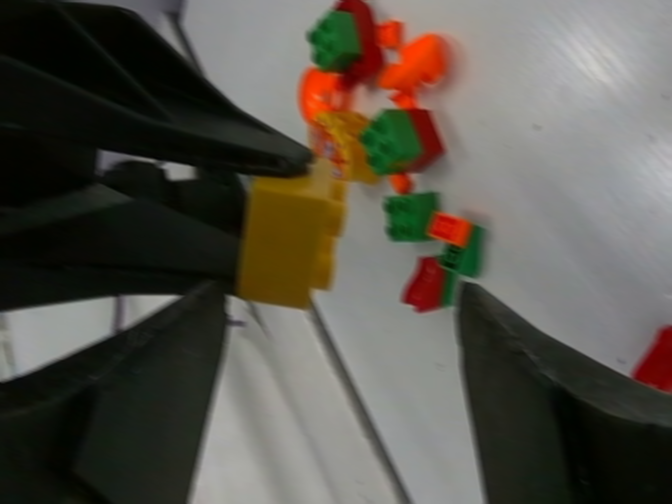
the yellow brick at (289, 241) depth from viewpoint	142 millimetres
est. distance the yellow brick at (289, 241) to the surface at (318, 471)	511 millimetres
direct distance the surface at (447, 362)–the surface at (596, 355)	118 millimetres
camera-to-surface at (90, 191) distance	187 millimetres
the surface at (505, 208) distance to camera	331 millimetres
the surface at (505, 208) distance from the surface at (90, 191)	230 millimetres
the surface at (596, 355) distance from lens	295 millimetres
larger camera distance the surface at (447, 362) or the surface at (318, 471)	the surface at (318, 471)
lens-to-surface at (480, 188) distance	346 millimetres
